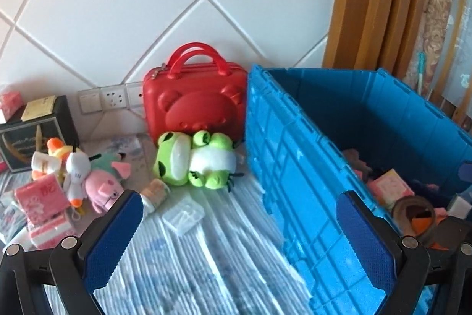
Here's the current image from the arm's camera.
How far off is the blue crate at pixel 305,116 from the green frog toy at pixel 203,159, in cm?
Looks like 31.4cm.
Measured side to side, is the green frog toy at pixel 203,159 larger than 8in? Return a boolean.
false
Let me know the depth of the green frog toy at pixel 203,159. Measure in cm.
About 56.4cm.
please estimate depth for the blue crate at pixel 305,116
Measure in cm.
Close to 33.0cm.
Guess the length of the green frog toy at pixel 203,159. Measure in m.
I'd put the green frog toy at pixel 203,159 at 0.200m.
